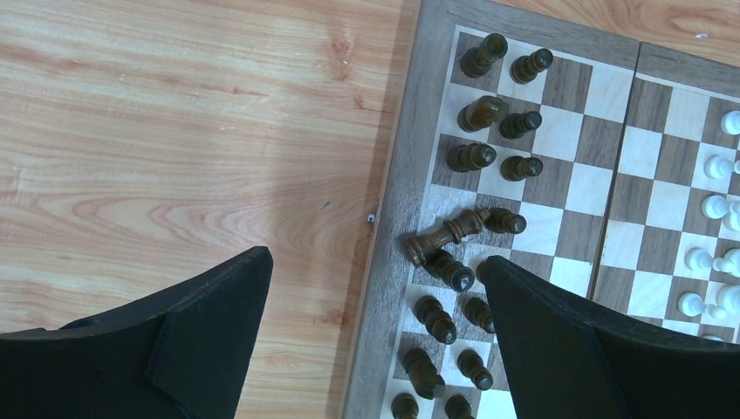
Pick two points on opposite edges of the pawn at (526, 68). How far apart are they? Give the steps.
Actual size: about 2.6 cm
Edges: (511, 76), (553, 55)
Apparent size = sqrt((553 - 511)^2 + (76 - 55)^2) = 47 px
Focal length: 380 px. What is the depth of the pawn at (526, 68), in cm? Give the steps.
Distance = focal length * actual size / apparent size = 380 * 2.6 / 47 = 21.0 cm
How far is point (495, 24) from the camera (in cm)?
22.3
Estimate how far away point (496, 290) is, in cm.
13.2
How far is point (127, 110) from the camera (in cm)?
22.2
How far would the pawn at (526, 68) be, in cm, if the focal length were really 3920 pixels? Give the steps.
Distance = focal length * actual size / apparent size = 3920 * 2.6 / 47 = 216.9 cm
